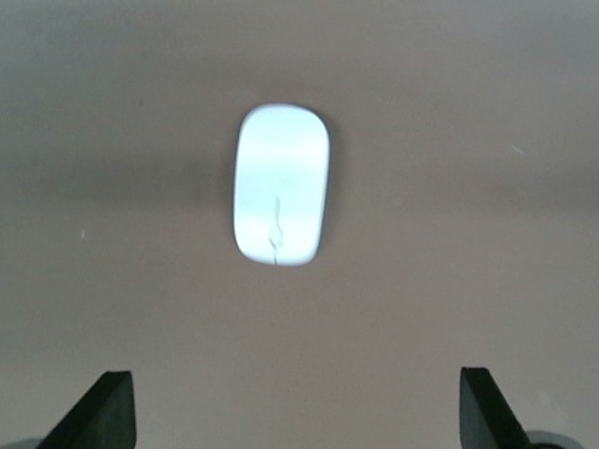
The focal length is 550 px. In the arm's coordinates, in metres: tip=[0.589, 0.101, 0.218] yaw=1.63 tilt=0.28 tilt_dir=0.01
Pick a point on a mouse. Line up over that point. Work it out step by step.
Mouse: at (283, 139)
Going straight down, the gripper lands at: (322, 151)
Offset right in the image ≈ -0.025 m
Offset up in the image ≈ 0.008 m
Image right, in the arm's axes = (cos(yaw), sin(yaw)) = (cos(1.63), sin(1.63)) = (-0.059, 0.998)
Image up, in the arm's axes = (-sin(yaw), cos(yaw)) = (-0.998, -0.059)
Move = offset right * image right + offset up * image up = -0.025 * (-0.059, 0.998) + 0.008 * (-0.998, -0.059) = (-0.007, -0.025) m
Target = tip + move = (0.589, 0.101) + (-0.007, -0.025) = (0.582, 0.076) m
Distance to move = sqrt((-0.007)^2 + (-0.025)^2) = 0.026 m
Already lined up (within 0.02 m)? 0.026 >= 0.02, so no
